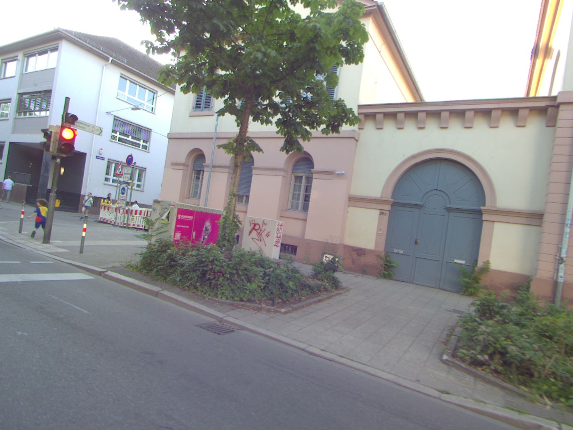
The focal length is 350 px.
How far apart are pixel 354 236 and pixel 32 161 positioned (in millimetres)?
26029

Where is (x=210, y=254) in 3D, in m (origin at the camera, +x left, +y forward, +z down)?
(1.43, 6.56, 0.72)

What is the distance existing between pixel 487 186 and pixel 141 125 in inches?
992

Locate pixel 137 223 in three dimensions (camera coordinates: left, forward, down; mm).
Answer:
(7526, 17771, 416)

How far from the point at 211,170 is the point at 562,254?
39.8 ft

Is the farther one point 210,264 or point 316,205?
point 316,205

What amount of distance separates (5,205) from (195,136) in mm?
14073

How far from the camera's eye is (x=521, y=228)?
9.77 metres

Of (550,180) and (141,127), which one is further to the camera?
(141,127)

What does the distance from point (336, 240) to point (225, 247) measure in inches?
221

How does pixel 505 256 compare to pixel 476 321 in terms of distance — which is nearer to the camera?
pixel 476 321

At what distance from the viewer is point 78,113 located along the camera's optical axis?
77.9ft

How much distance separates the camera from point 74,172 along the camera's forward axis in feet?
82.2

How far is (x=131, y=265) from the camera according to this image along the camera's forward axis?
26.2 feet

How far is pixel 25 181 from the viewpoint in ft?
77.4

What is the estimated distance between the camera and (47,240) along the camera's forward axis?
9.73 meters

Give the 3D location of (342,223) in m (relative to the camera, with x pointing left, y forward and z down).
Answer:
(-1.91, 12.03, 0.28)

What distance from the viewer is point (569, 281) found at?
8.82 m

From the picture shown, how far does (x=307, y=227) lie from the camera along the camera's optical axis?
1262cm

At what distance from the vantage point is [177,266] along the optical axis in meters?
6.94

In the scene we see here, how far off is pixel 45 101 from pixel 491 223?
26.4 meters

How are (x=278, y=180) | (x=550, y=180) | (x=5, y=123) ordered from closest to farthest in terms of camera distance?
1. (x=550, y=180)
2. (x=278, y=180)
3. (x=5, y=123)

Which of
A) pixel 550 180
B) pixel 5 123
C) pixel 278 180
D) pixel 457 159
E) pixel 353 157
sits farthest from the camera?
pixel 5 123
